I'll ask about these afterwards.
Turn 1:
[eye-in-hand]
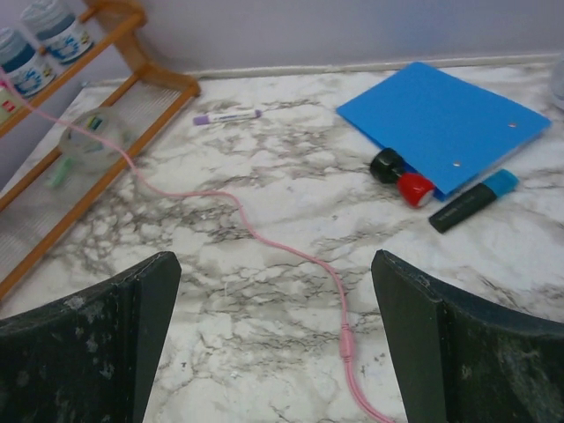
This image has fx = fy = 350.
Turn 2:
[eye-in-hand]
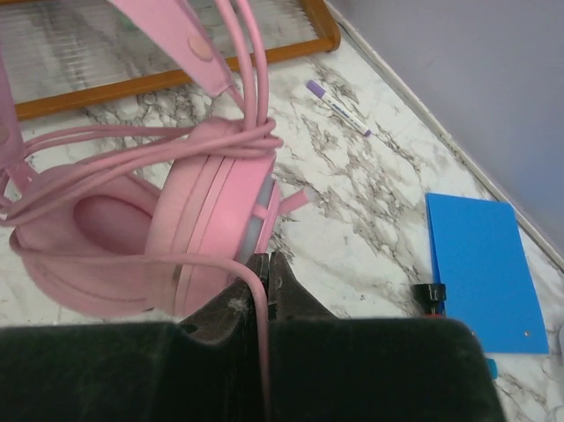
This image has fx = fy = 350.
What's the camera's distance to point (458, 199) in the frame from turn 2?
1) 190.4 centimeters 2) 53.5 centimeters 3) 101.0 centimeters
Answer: 2
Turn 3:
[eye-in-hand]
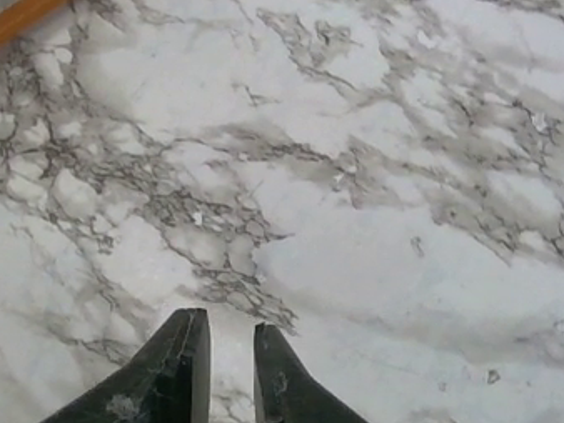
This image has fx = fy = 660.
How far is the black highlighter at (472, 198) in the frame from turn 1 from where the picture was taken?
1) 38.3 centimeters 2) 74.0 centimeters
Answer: 1
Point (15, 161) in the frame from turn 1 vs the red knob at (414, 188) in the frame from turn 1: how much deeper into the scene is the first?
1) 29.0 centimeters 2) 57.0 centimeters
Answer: 1
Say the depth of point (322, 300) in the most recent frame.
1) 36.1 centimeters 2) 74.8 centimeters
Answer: 1
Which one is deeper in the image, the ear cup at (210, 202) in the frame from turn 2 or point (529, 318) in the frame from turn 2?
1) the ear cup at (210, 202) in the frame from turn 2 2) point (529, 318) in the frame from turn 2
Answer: 2
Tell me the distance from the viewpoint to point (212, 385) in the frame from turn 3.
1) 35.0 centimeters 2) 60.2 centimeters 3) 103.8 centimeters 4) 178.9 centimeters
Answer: 1
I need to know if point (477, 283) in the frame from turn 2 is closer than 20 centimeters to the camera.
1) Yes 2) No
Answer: 2
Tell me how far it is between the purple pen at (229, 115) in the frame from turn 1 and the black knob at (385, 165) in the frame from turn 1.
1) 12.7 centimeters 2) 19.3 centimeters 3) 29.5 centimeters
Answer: 3
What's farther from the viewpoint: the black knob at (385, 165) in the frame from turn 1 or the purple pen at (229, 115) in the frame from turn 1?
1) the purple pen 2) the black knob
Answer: 1
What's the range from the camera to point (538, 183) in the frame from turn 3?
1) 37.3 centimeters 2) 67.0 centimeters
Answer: 1
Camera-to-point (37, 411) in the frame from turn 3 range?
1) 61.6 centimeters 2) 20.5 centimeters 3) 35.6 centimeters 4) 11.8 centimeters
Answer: 3
